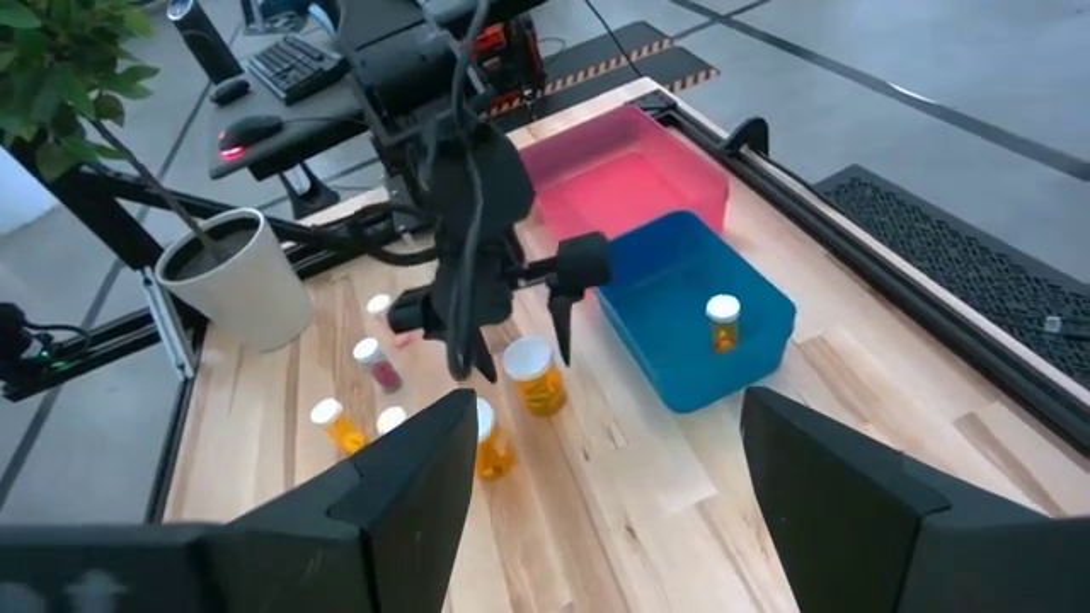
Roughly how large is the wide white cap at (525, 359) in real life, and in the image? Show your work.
Actual size: about 4.4 cm
Opposite edges: (502, 365), (550, 353)
Size in the image = sqrt((550 - 502)^2 + (365 - 353)^2) = 49 px
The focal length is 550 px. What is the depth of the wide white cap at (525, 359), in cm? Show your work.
Distance from the camera = focal length * actual size / size in the image = 550 * 4.4 / 49 = 49.4 cm
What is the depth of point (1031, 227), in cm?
156.0
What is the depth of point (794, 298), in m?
0.54
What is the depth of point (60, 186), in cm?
63.1
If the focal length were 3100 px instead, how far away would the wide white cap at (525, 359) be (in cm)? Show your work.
Distance from the camera = focal length * actual size / size in the image = 3100 * 4.4 / 49 = 278.4 cm
